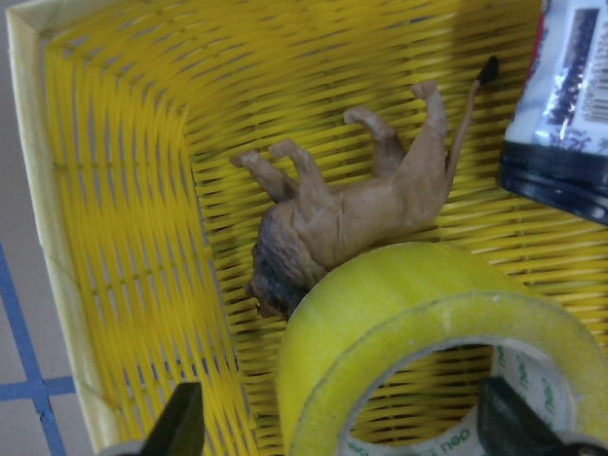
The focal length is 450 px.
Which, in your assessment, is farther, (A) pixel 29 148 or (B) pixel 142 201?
(B) pixel 142 201

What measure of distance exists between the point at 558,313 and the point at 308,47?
0.138 meters

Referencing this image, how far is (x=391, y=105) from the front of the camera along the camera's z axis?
194mm

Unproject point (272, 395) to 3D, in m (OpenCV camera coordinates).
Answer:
(-0.015, 0.082, 0.222)

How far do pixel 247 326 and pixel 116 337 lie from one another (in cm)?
6.3

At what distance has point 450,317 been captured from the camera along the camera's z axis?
0.131 metres

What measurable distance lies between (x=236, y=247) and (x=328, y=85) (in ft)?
0.280

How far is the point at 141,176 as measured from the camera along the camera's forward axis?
0.193 meters

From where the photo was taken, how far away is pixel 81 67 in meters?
0.172

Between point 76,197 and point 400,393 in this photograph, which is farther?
point 400,393

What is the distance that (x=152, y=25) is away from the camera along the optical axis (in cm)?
16.7

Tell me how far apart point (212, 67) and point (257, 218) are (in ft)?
0.225

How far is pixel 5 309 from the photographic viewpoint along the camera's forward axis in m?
0.248

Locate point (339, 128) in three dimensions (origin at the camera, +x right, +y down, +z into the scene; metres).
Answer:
(0.016, -0.044, 0.198)

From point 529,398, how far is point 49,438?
25.3 centimetres

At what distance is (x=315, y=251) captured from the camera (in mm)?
172

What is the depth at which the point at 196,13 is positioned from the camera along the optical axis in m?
0.165

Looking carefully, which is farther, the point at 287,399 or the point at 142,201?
the point at 142,201

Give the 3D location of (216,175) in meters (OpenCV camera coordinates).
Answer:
(-0.040, -0.024, 0.210)

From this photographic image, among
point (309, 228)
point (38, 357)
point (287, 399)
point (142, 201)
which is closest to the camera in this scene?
point (287, 399)

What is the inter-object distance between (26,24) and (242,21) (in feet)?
0.250

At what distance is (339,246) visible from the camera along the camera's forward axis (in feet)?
0.566

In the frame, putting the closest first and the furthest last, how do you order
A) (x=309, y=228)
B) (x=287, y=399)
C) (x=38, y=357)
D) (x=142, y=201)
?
(x=287, y=399) < (x=309, y=228) < (x=142, y=201) < (x=38, y=357)
